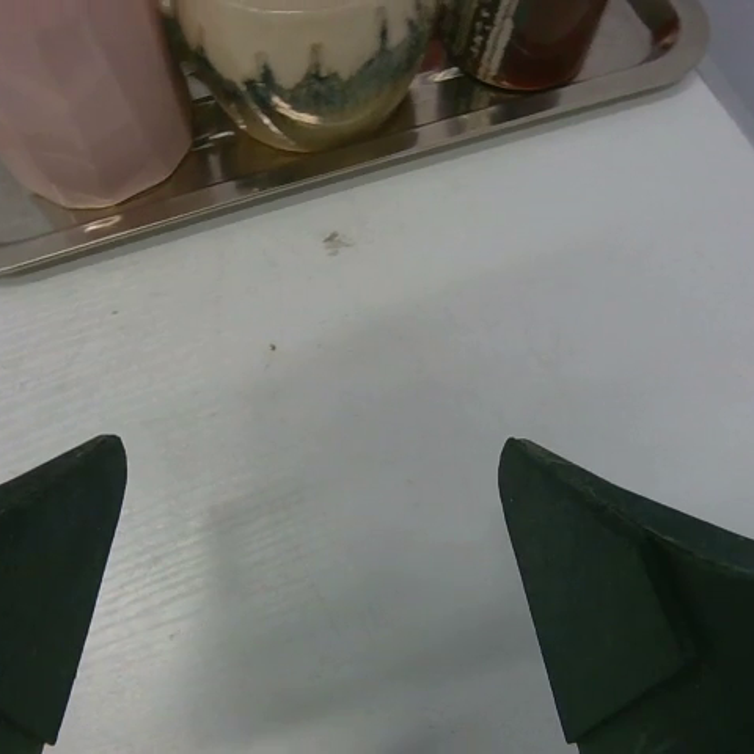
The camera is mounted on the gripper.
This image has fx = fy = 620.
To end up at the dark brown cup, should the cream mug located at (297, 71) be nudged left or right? Right
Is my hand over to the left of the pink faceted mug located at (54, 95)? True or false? False
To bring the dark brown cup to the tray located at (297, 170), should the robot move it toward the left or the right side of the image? Left
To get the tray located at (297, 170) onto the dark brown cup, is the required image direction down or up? Up
